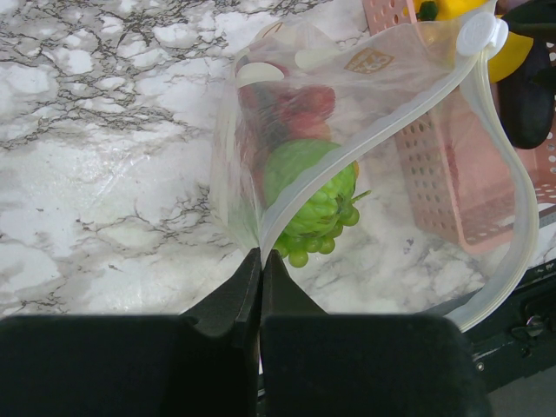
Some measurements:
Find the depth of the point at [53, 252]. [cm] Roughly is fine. The depth of the point at [53, 252] is 32cm.
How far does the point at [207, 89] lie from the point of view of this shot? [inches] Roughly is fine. The point at [207, 89] has a depth from the camera of 13in.
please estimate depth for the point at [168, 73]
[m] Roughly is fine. The camera is separated from the point at [168, 73] by 0.33m.
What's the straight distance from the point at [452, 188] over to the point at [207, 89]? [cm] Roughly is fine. The estimated distance from the point at [207, 89] to the point at [452, 188] is 26cm.
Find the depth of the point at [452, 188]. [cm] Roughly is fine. Measured from the camera, the point at [452, 188] is 32cm away.
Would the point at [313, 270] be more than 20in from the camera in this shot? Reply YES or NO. NO
